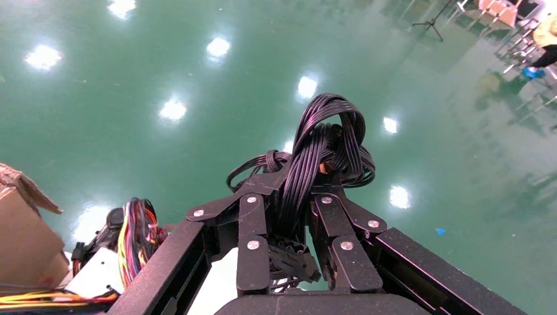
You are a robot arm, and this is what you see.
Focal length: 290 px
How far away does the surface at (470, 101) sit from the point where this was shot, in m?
3.53
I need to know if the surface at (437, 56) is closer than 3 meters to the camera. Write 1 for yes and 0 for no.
0
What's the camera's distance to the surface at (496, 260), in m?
2.07
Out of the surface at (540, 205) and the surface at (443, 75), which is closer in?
surface at (540, 205)
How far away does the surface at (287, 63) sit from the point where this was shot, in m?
2.59
